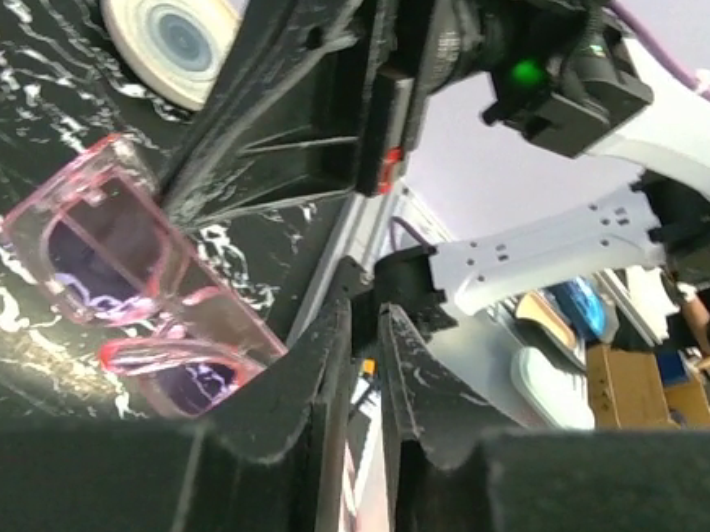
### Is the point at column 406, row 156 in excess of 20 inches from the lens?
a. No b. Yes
a. No

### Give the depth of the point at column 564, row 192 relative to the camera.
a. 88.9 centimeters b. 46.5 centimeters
a. 88.9 centimeters

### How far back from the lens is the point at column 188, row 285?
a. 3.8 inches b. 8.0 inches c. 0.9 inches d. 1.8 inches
b. 8.0 inches

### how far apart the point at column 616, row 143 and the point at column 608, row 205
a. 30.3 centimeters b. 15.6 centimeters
b. 15.6 centimeters

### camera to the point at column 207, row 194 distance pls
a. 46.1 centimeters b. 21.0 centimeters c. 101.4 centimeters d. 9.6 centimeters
b. 21.0 centimeters

